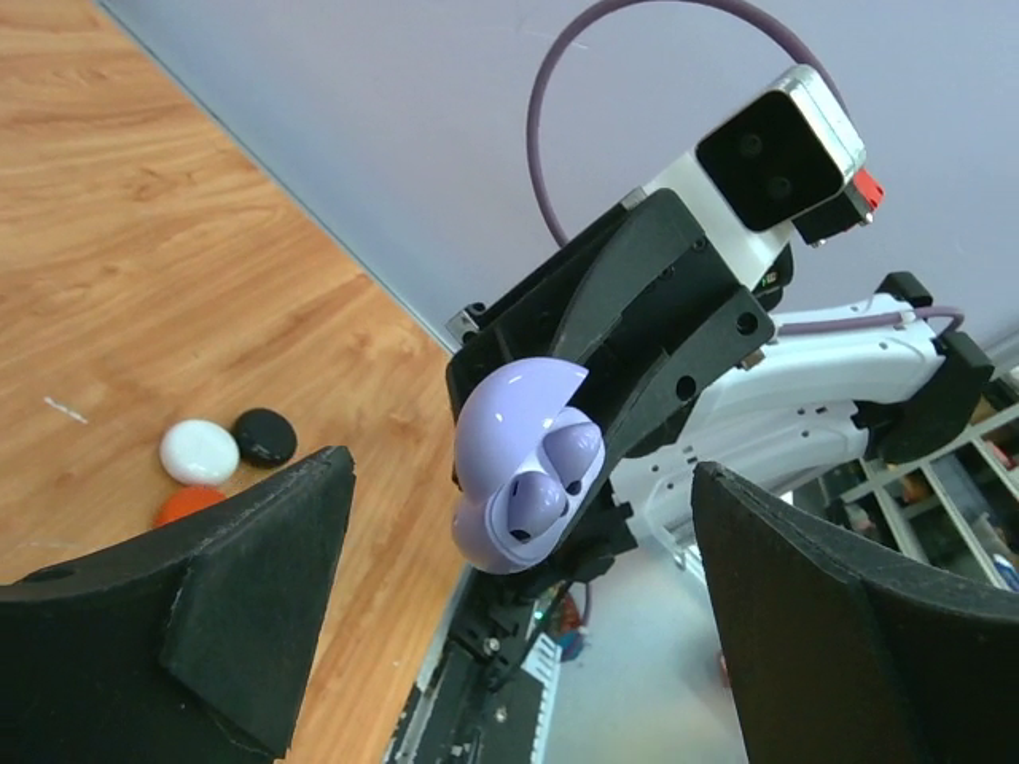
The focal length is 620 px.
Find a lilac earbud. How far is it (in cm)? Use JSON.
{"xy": [535, 502], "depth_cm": 14.1}
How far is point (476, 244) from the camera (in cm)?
77.4
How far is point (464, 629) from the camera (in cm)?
50.1
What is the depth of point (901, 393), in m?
0.419
